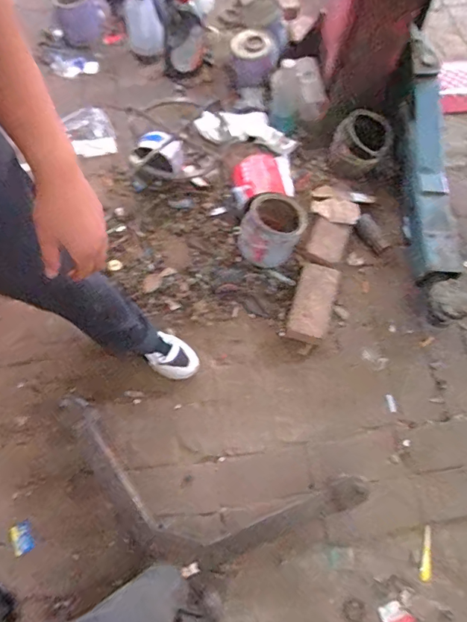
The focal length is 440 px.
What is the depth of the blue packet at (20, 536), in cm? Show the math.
Endpoints: (17, 523), (26, 553)
Actual size ≈ 7.4 cm
Size in pixels = sqrt((26 - 17)^2 + (553 - 523)^2) = 31 px
Depth = focal length * actual size / size in pixels = 440 * 7.4 / 31 = 105.0 cm
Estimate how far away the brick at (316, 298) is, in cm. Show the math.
Endpoints: (323, 265), (302, 342)
Actual size ≈ 23.0 cm
Size in pixels = sqrt((323 - 302)^2 + (342 - 265)^2) = 80 px
Depth = focal length * actual size / size in pixels = 440 * 23.0 / 80 = 126.5 cm
